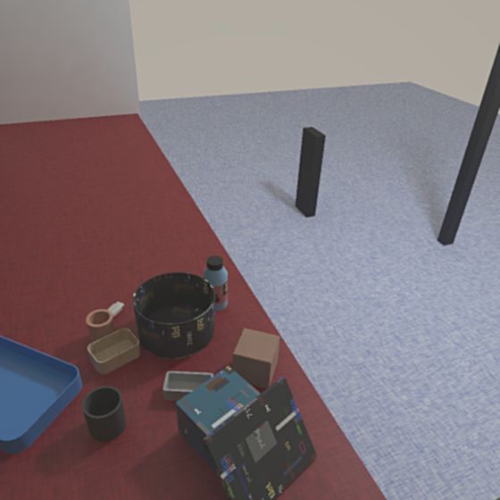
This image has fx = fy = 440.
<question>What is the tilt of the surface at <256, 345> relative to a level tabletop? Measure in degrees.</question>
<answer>Roughly 0 deg</answer>
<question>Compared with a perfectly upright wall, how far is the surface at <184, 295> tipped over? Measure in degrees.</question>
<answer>Roughly 1 deg</answer>
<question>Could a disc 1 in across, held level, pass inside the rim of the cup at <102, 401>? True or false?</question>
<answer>True</answer>
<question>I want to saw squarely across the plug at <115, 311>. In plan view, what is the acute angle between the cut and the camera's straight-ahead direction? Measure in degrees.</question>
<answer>Roughly 67 deg</answer>
